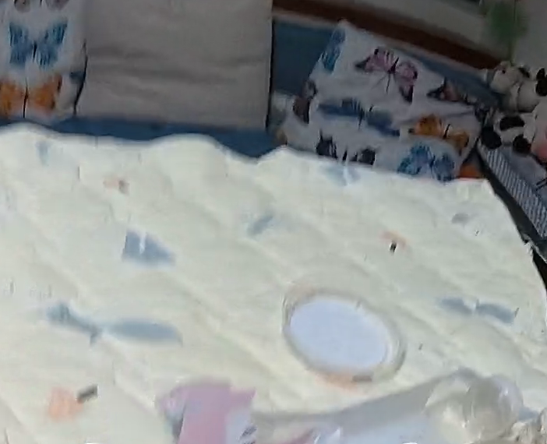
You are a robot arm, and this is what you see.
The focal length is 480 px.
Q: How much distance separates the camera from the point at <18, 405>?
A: Around 236 millimetres.
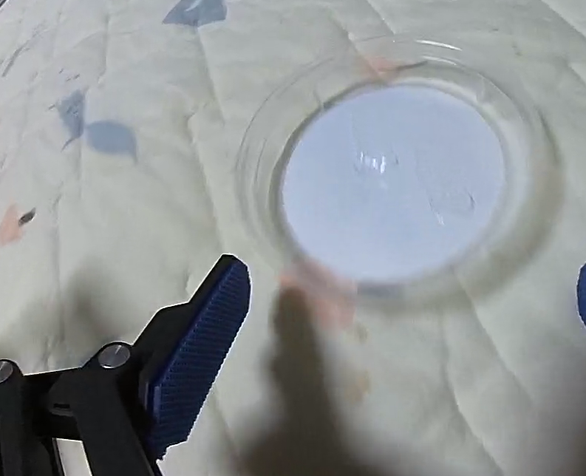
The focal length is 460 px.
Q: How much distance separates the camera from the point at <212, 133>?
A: Around 183 millimetres.
